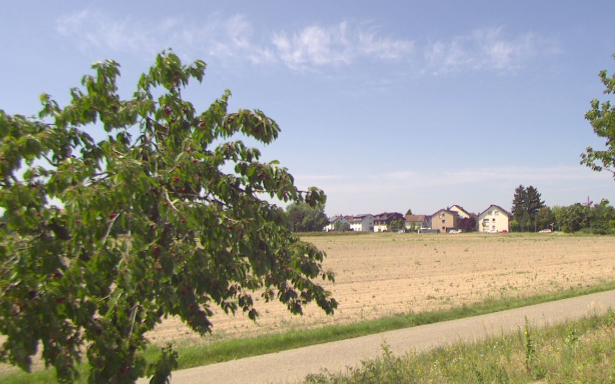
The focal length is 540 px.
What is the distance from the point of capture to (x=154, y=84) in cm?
535

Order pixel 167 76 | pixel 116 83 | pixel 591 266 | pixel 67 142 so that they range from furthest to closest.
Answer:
pixel 591 266 > pixel 67 142 > pixel 116 83 > pixel 167 76

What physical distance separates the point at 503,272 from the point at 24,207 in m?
28.2

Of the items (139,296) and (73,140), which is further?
(73,140)

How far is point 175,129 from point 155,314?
43.4ft

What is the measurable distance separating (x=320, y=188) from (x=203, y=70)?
4.46 feet

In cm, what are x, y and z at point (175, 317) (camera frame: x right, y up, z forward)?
(-389, -361, 1654)

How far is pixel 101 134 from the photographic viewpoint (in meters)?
5.55

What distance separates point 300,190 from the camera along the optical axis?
4824 millimetres

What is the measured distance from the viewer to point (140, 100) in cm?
451

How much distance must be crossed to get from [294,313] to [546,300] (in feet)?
28.9

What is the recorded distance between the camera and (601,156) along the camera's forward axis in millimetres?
15315

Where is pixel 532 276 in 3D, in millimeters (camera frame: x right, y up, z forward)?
(11642, -4207, 26879)

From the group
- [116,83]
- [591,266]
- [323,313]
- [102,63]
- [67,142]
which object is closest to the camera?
[102,63]

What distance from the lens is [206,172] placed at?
192 inches

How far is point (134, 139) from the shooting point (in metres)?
5.00

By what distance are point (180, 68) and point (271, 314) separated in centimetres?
1314

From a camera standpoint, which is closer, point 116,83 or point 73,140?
point 116,83

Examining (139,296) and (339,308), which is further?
(339,308)

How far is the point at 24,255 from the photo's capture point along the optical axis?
424 centimetres

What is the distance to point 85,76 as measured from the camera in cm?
486

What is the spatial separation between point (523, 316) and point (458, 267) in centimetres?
1693

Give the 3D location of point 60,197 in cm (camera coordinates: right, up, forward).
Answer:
(-170, -4, 398)
